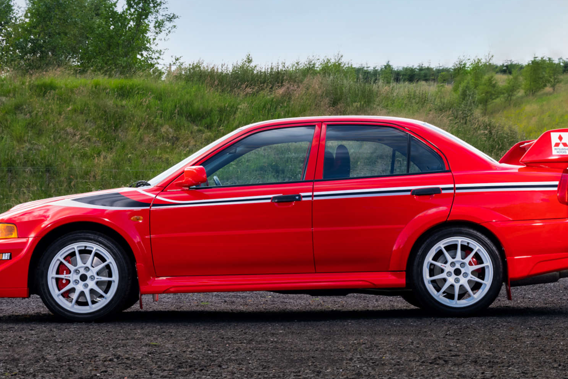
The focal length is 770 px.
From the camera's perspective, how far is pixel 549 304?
7712mm

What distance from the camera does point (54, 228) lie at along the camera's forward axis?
6.51 metres

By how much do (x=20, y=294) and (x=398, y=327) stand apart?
3164 mm

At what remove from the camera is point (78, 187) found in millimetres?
17076

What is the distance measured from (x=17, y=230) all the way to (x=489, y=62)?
53.1 meters

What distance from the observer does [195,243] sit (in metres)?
6.41

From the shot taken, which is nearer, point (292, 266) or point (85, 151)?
point (292, 266)

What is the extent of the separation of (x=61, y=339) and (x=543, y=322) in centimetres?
381

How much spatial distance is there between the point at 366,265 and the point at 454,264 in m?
0.75

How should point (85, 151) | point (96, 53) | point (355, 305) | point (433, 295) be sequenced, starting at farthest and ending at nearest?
point (96, 53), point (85, 151), point (355, 305), point (433, 295)

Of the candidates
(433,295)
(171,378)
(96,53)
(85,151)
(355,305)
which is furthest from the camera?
(96,53)

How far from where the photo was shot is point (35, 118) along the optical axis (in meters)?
20.8

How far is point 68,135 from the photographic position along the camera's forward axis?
20.2 m

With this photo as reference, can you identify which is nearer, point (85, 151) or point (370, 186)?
point (370, 186)

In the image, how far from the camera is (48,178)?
17400mm

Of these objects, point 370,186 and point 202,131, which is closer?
point 370,186

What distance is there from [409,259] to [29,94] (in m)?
18.2

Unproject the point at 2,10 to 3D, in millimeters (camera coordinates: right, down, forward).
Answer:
(-11834, -7520, 32361)

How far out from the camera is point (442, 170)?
6599 mm

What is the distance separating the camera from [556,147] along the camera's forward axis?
6.68 meters

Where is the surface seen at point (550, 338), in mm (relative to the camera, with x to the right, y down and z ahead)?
(1903, 1061, 5418)

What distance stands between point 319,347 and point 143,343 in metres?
1.24

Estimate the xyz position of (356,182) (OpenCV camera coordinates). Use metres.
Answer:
(0.62, -0.06, 6.49)
